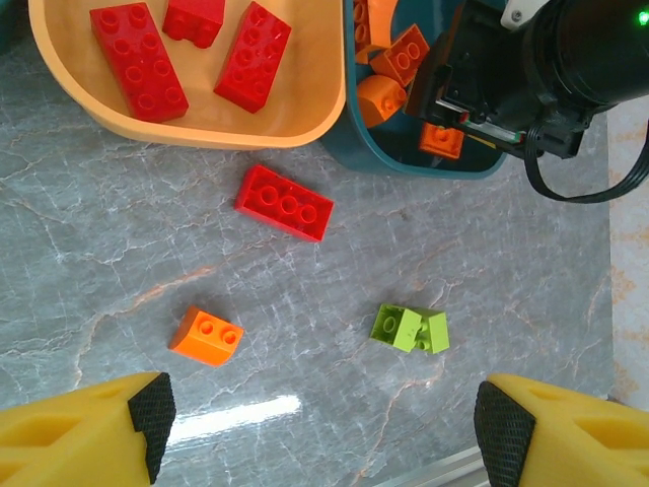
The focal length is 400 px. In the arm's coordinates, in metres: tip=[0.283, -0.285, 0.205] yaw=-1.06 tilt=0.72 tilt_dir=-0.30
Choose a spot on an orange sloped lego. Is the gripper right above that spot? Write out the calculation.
Orange sloped lego: pixel (438, 141)
Going straight down, the gripper lands at: (170, 305)
Offset right in the image ≈ 0.198 m
Offset up in the image ≈ 0.120 m
Image right, in the arm's axes = (cos(yaw), sin(yaw)) = (cos(-1.06), sin(-1.06)) = (0.489, -0.872)
Image up, in the arm's axes = (-sin(yaw), cos(yaw)) = (0.872, 0.489)
Move = offset right × image right + offset up × image up = 0.198 × (0.489, -0.872) + 0.120 × (0.872, 0.489) = (0.201, -0.114) m
New position = tip + move = (0.283, -0.285) + (0.201, -0.114) = (0.484, -0.399) m
Length of the move = √(0.201² + (-0.114)²) = 0.231 m
Lined up (within 0.02 m)? 0.231 ≥ 0.02, so no
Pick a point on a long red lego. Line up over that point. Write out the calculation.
Long red lego: pixel (125, 29)
Going straight down, the gripper lands at: (170, 305)
Offset right in the image ≈ -0.028 m
Offset up in the image ≈ 0.163 m
Image right, in the arm's axes = (cos(yaw), sin(yaw)) = (cos(-1.06), sin(-1.06)) = (0.489, -0.872)
Image up, in the arm's axes = (-sin(yaw), cos(yaw)) = (0.872, 0.489)
Move = offset right × image right + offset up × image up = -0.028 × (0.489, -0.872) + 0.163 × (0.872, 0.489) = (0.128, 0.104) m
New position = tip + move = (0.283, -0.285) + (0.128, 0.104) = (0.411, -0.181) m
Length of the move = √(0.128² + 0.104²) = 0.165 m
Lined up already (within 0.02 m)? 0.165 ≥ 0.02, so no
